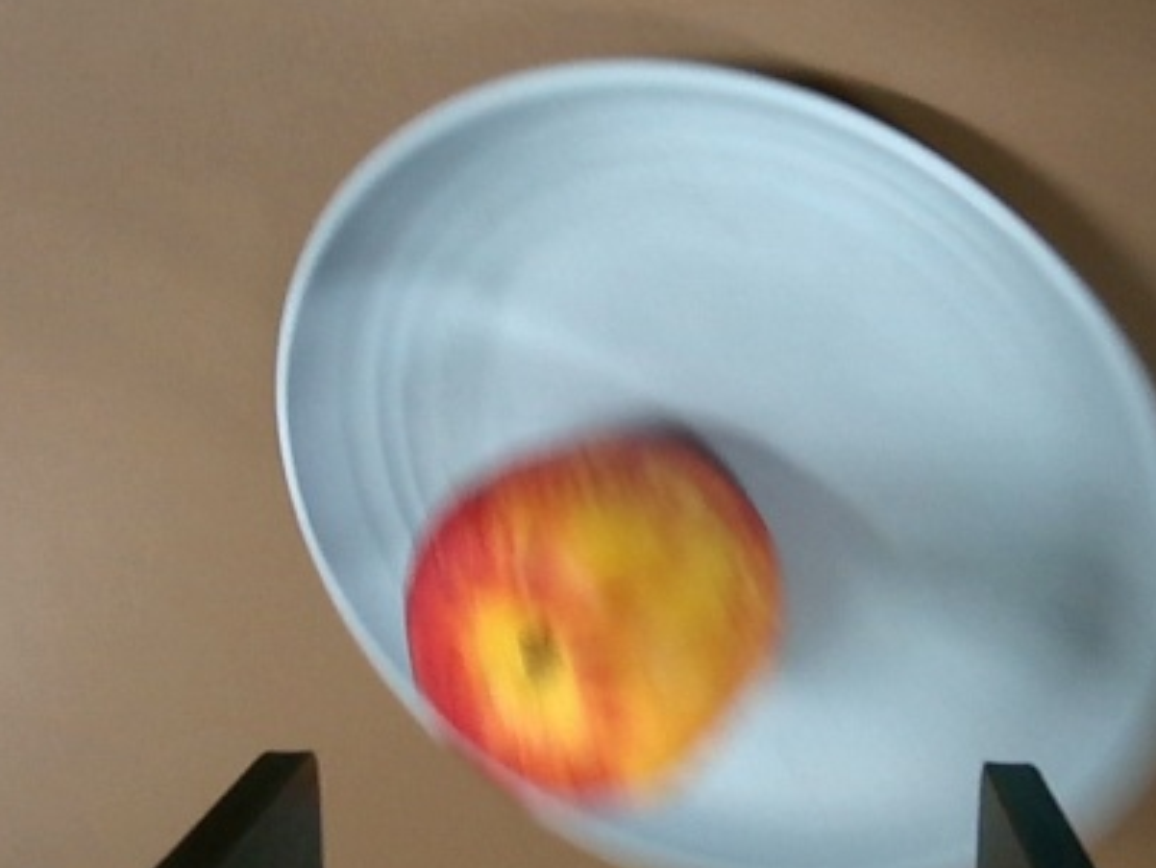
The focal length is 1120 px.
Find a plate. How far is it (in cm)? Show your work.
Pixel: (601, 246)
Edge pixels: (349, 177), (1132, 799)
Apparent size = sqrt((1132 - 349)**2 + (799 - 177)**2) = 1000 px
Real size ~ 22.0 cm
Distance = focal length * real size / apparent size = 1120 * 22.0 / 1000 = 24.6 cm
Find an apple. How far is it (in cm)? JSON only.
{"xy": [592, 595], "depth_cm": 20.0}
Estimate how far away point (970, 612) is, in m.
0.239
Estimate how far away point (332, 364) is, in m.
0.256
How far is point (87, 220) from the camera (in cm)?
28.9
